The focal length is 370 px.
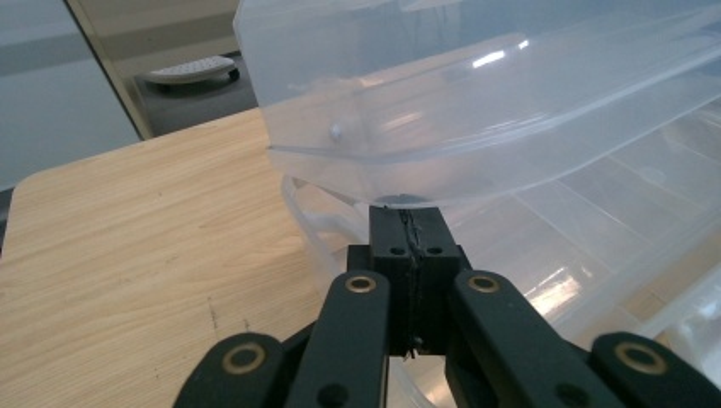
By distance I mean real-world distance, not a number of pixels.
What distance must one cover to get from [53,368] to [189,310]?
91 mm

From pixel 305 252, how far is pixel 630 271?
0.260m

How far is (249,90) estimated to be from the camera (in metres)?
1.790

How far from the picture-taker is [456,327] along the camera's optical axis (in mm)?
76

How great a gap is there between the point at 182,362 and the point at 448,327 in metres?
0.236

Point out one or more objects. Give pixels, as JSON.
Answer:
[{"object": "lid", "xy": [475, 109]}]

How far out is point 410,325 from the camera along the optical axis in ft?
0.273

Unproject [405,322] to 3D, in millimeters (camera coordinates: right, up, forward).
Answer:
(10, -27, 83)

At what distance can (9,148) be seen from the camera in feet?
3.765

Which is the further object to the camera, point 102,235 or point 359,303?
point 102,235

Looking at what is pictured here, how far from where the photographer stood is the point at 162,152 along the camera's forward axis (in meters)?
0.428

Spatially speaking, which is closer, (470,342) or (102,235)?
(470,342)

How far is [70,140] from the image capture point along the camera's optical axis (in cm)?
121.8

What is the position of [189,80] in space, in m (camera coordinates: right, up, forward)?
(-0.815, 0.582, 1.743)

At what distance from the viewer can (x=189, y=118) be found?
1.628m

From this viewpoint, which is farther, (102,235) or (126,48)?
(126,48)

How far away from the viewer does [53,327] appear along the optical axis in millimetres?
274

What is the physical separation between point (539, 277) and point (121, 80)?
140.4cm
